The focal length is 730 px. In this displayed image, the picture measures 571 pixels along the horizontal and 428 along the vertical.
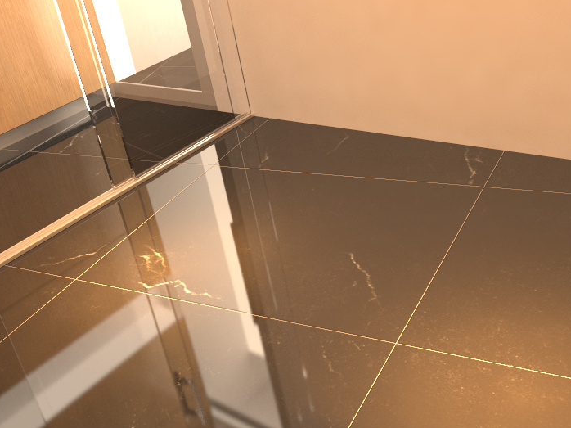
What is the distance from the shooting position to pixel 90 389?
2.25 meters

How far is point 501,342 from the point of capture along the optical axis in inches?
83.8

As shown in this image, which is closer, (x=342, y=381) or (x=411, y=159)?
(x=342, y=381)

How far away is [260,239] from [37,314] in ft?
2.91

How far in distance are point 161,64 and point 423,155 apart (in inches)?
52.5

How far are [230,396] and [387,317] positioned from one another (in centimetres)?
56

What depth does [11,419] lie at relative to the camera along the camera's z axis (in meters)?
2.19

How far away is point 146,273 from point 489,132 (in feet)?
5.23

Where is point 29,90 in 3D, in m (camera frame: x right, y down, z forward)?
(-1.56, -0.75, 4.34)

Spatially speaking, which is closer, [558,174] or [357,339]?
[357,339]

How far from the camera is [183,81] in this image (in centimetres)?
364

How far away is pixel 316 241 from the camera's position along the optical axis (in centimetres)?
278

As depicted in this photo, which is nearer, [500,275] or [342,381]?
[342,381]

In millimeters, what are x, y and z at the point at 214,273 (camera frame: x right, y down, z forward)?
(-265, 222, 2712)

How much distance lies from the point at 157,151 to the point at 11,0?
1443 millimetres

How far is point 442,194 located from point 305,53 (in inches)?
44.6

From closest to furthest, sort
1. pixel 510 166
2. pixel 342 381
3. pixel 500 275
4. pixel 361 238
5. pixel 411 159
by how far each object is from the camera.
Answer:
pixel 342 381 → pixel 500 275 → pixel 361 238 → pixel 510 166 → pixel 411 159

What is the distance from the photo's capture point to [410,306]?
2344 millimetres

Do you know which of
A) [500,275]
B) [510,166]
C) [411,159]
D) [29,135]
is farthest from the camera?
[29,135]

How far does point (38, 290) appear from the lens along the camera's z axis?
282 centimetres

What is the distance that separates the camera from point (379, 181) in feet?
10.3

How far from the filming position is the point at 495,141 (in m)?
3.19

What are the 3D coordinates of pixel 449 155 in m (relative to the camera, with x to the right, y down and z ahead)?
(0.73, -0.26, 3.23)
